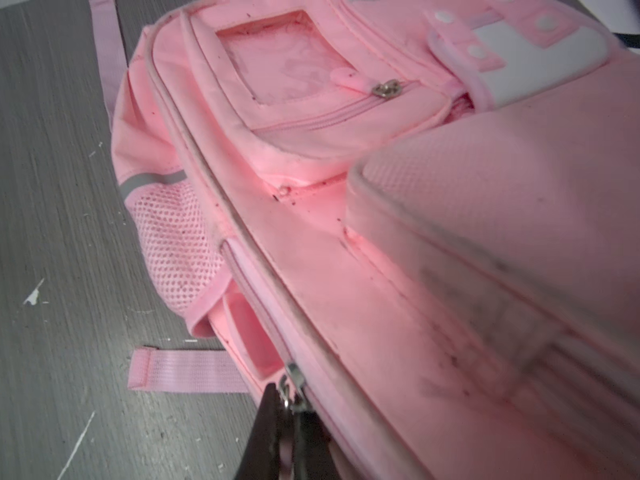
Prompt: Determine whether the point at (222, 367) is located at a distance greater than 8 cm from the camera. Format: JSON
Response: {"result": true}

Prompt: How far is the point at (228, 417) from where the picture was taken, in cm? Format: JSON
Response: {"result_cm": 17.8}

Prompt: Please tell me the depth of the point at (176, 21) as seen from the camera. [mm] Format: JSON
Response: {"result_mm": 152}

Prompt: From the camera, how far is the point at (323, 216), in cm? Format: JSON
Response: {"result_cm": 10.0}

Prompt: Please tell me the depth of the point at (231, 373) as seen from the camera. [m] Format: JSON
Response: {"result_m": 0.184}

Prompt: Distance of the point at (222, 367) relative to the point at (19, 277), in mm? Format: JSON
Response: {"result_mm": 177}

